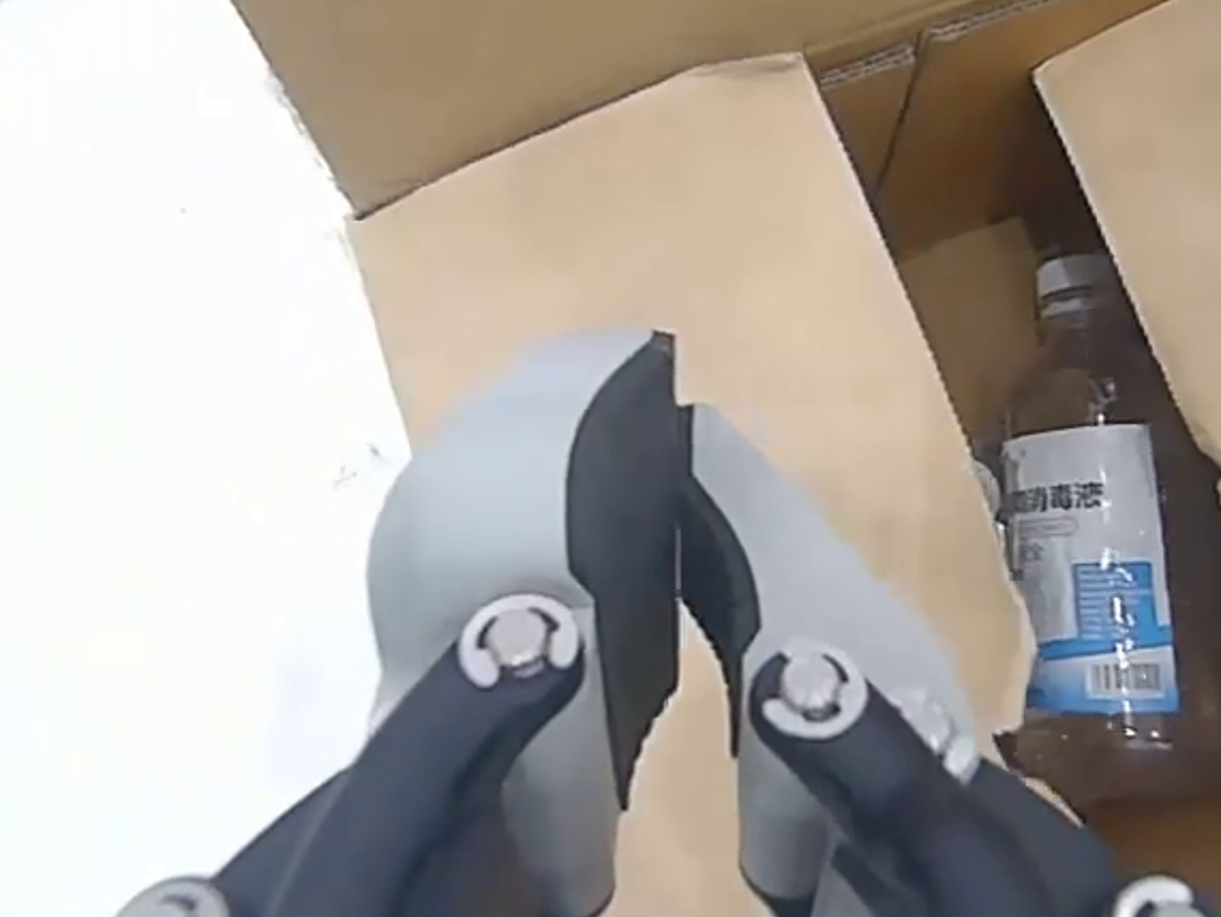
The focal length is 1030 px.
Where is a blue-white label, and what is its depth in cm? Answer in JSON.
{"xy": [1084, 530], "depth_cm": 32.4}
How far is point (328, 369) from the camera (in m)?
0.418
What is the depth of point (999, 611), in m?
0.222
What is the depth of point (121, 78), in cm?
44.7
